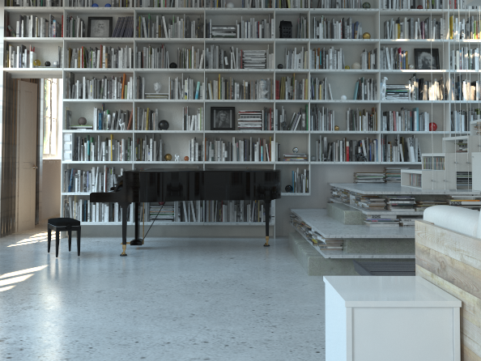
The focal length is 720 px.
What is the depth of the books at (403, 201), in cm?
663.3
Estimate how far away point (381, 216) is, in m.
6.507
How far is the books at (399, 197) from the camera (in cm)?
667.3
